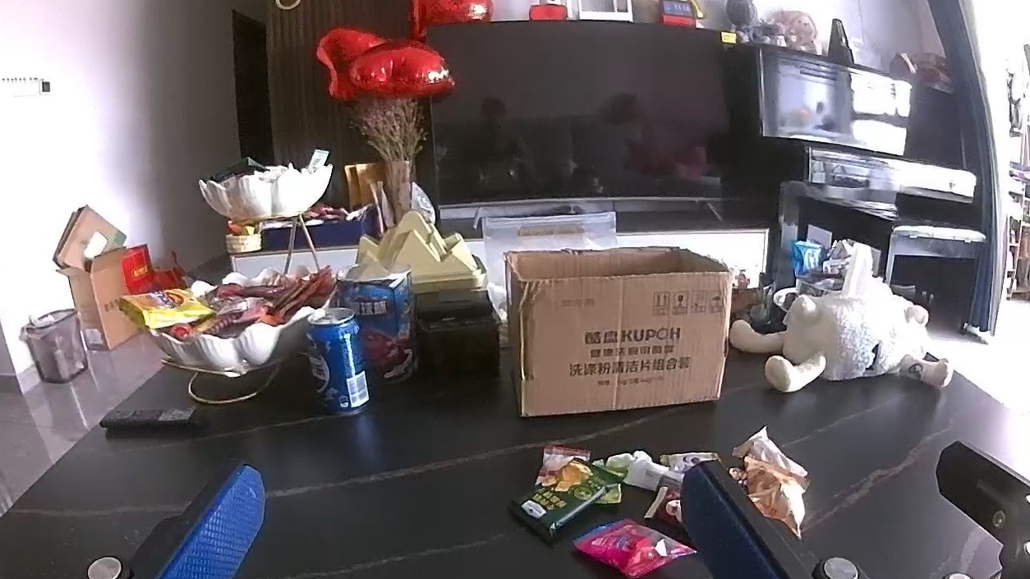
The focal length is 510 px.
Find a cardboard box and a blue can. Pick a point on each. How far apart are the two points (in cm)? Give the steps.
Cardboard box: at (626, 327), depth ≈ 48.8 cm
Blue can: at (334, 334), depth ≈ 52.8 cm
Gap in the image plane ≈ 30.1 cm
Depth gap = 52.8 - 48.8 = 4.0 cm
Distance = √(gap in the image plane² + depth gap²) = √(30.1² + 4.0²) = 30.4 cm
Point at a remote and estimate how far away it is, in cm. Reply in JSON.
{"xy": [183, 415], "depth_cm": 53.5}
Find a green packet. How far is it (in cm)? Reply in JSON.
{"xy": [562, 493], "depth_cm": 39.1}
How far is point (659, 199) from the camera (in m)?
1.864
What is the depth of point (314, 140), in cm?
186.3
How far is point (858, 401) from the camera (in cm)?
48.3
